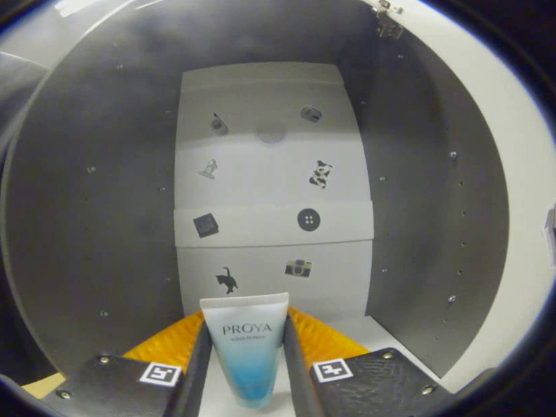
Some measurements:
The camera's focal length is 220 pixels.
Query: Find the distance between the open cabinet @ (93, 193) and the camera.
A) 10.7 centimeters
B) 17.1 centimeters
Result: B) 17.1 centimeters
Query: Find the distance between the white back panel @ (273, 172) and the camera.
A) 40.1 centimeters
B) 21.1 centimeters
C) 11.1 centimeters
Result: A) 40.1 centimeters
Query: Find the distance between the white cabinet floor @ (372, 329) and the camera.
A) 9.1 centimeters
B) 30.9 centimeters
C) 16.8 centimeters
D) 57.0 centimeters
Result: B) 30.9 centimeters
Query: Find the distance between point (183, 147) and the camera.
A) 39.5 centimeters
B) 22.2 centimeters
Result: A) 39.5 centimeters
